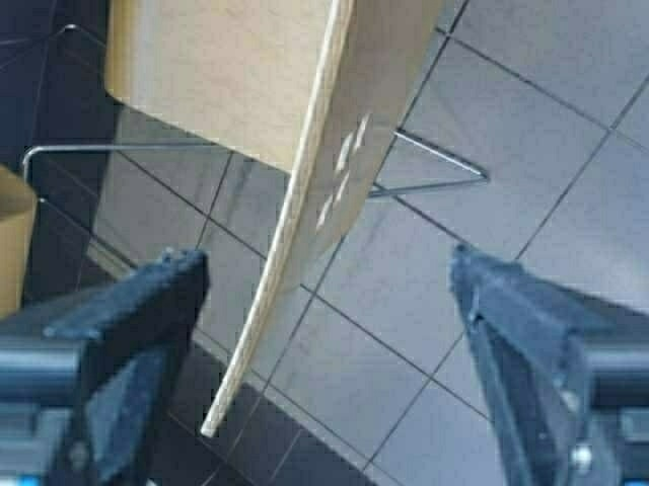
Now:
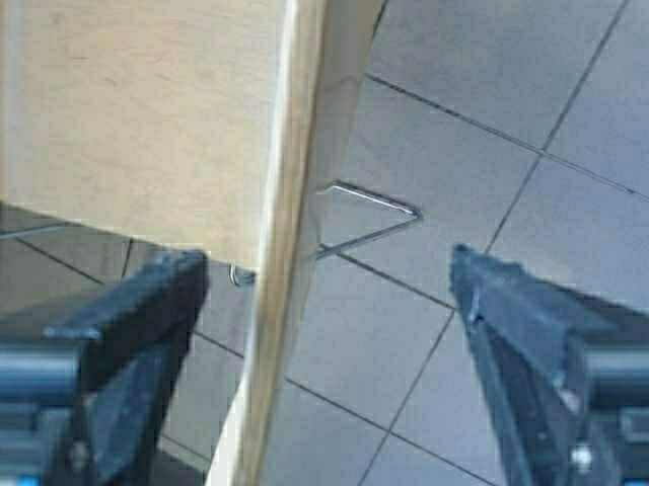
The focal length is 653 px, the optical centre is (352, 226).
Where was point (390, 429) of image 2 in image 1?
[433, 375]
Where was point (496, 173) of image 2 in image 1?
[564, 146]
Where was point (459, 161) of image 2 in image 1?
[531, 130]
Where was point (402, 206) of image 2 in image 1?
[471, 166]
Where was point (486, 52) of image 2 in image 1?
[570, 29]
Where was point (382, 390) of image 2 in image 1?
[430, 338]
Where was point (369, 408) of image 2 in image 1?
[415, 353]
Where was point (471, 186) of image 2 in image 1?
[538, 155]
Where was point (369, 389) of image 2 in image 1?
[418, 335]
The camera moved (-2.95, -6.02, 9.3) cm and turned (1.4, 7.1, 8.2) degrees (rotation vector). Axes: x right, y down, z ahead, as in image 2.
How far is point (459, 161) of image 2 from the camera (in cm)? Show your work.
In image 1: (531, 130)
Lens distortion: small
Corrected for the turn = (531, 130) rotated by (-1.4, -7.1, -8.2) degrees = (432, 130)
Shift in y = 130 - 161 = -31 px
Pixels from centre = 130 - 226 = -96 px
Depth = (focal length * move down - pixels from centre * move ahead) / shift = (653 * (-6.02) - (-96) * 9.3) / (-31) = (-3931.06 - (-892.8)) / (-31) = -3038.26 / (-31) = 98.0 cm
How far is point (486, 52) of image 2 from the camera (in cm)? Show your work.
In image 1: (570, 29)
Lens distortion: small
Corrected for the turn = (570, 29) rotated by (-1.4, -7.1, -8.2) degrees = (455, 30)
Shift in x = 455 - 486 = -31 px
Pixels from centre = 455 - 352 = 103 px
Depth = (focal length * move right - pixels from centre * move ahead) / shift = (653 * (-2.95) - 103 * 9.3) / (-31) = (-1926.35 - 957.9) / (-31) = -2884.25 / (-31) = 93.0 cm
